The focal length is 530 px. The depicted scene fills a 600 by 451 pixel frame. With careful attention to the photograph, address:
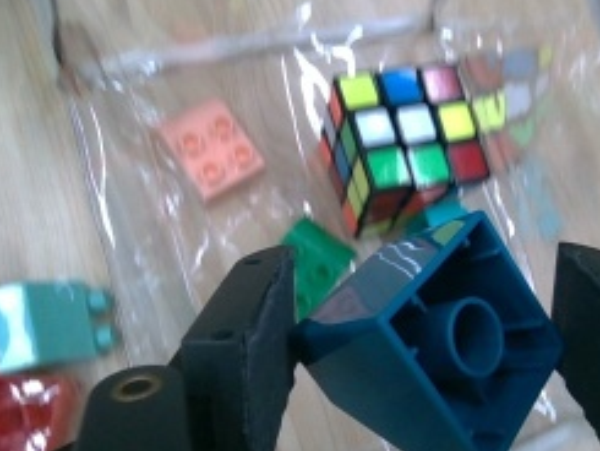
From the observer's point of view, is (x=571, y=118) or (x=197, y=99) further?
(x=571, y=118)

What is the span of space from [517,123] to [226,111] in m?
0.164

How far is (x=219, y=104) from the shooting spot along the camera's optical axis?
0.832 feet

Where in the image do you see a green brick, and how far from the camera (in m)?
(317,256), 0.239 m

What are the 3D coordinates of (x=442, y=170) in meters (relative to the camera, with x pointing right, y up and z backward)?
(0.059, 0.023, -0.216)

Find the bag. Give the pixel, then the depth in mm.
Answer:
(138,229), 255 mm

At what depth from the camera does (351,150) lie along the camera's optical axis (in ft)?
0.741

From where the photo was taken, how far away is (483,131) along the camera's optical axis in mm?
222

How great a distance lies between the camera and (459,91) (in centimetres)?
22.6

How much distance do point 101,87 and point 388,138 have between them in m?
0.144

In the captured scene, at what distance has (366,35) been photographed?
0.299 metres

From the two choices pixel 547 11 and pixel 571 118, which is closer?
pixel 571 118

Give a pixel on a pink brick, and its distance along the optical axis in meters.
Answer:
[211, 145], 0.248 meters

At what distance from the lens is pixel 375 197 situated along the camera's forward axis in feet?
0.710

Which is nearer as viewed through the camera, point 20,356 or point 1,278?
point 20,356

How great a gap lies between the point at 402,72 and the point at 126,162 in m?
0.134

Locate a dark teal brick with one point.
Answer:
[432,344]

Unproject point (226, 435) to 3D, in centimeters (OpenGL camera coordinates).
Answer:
(-0.9, -2.7, -7.0)

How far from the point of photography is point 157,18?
29.1 cm

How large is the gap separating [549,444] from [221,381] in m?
0.231

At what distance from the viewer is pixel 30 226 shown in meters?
0.251
